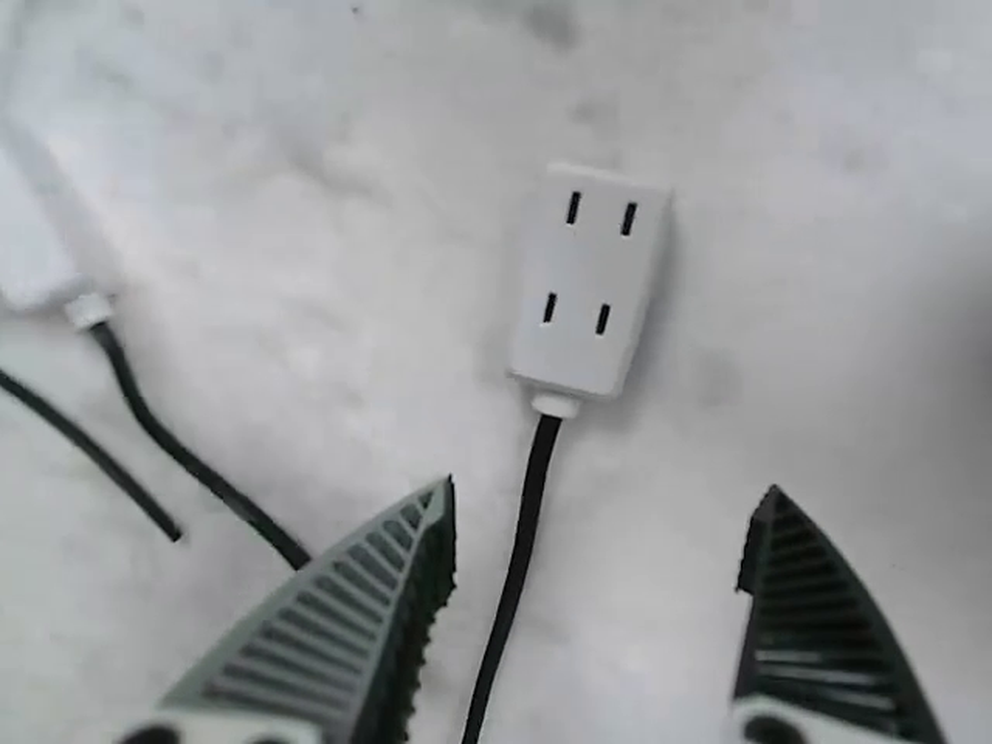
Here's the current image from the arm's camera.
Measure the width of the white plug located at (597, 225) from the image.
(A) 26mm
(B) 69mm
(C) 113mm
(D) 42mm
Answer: A
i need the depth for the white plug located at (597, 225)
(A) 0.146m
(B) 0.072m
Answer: A
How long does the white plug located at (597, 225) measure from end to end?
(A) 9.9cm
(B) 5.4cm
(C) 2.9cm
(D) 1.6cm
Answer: B
